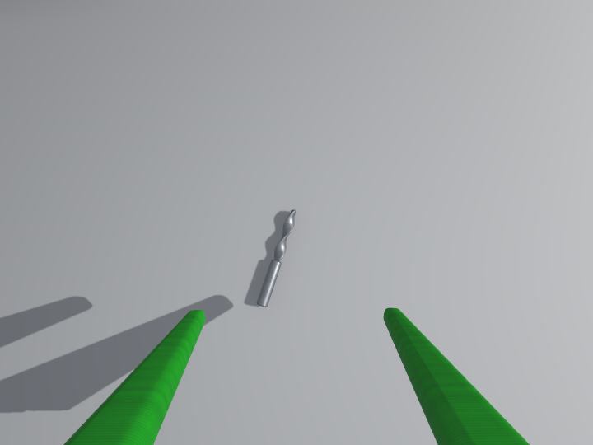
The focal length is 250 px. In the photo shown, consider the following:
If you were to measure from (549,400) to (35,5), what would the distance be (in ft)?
1.55

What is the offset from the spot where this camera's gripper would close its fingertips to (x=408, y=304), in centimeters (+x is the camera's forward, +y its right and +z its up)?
(5.2, 7.1, -1.2)

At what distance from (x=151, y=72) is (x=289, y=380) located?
24.3 centimetres

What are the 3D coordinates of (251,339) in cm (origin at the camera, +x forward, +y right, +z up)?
(15.3, -2.7, -7.0)

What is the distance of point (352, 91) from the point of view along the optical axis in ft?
0.65

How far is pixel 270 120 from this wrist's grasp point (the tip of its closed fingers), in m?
0.14

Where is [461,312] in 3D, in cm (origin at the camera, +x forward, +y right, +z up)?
(15.8, 10.3, -5.6)

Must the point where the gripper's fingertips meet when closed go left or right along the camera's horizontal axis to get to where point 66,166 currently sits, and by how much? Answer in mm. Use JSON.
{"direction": "left", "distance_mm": 162}

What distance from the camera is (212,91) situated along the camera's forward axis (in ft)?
0.65

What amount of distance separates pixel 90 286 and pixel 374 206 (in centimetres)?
19.1

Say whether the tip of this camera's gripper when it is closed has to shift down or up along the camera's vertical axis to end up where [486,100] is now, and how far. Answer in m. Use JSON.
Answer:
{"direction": "up", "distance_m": 0.134}

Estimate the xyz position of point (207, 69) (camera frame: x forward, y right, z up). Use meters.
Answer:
(0.202, -0.071, 0.121)

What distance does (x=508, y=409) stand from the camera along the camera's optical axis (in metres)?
0.14

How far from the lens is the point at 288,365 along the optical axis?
0.490ft

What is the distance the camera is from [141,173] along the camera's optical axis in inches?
7.04

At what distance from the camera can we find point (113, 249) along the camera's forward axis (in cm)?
16.5

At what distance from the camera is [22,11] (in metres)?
0.21

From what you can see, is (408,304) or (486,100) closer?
(408,304)

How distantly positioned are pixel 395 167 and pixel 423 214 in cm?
3.8

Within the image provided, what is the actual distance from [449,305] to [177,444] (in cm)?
17.6

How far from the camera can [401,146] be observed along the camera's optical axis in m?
0.19

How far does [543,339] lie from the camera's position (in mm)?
155

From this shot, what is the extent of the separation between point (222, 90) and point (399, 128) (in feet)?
0.45

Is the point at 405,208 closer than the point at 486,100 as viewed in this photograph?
Yes

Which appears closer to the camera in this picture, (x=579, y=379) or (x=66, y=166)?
(x=579, y=379)
